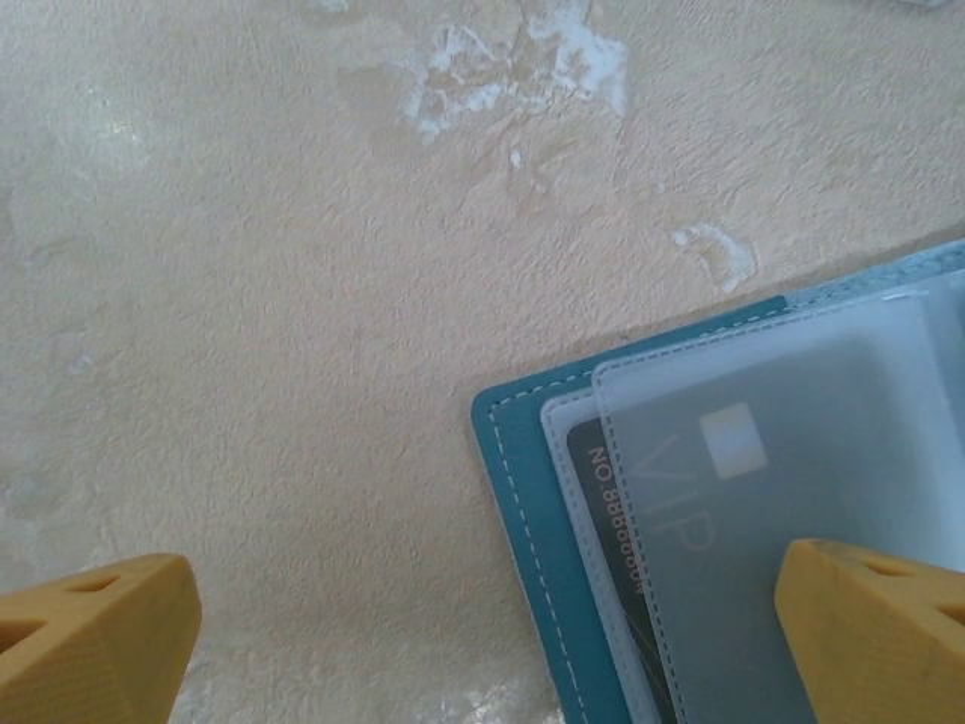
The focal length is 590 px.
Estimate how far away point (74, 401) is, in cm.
11.8
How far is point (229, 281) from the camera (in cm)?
11.5
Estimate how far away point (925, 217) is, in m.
0.101
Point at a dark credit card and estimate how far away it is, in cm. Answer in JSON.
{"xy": [600, 486], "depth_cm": 10.0}
